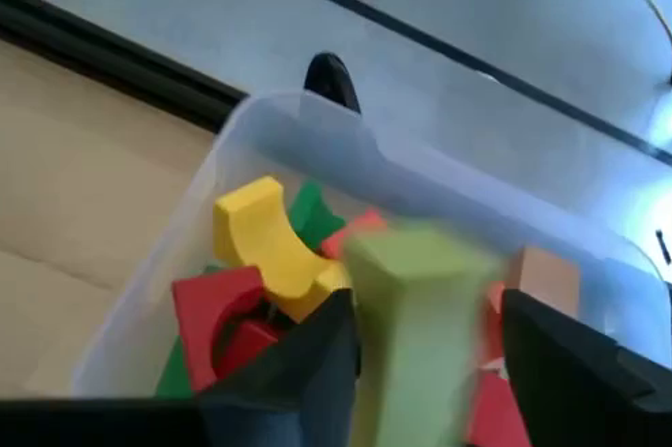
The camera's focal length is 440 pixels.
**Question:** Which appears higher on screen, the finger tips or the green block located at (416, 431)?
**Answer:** In the picture, the finger tips appear higher than the green block located at (416, 431).

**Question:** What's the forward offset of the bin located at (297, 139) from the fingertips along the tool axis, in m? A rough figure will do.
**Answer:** Close to 0.11 m.

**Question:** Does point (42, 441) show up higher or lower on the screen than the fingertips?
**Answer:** Point (42, 441) is lower in the photo.

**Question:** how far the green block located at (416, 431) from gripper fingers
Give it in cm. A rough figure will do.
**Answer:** It's 3 cm.

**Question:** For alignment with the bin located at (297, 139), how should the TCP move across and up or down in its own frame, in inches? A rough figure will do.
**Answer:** It's 2 in to the left and 1 in up in the gripper's frame.

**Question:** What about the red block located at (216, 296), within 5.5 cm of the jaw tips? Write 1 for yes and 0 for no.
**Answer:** 0

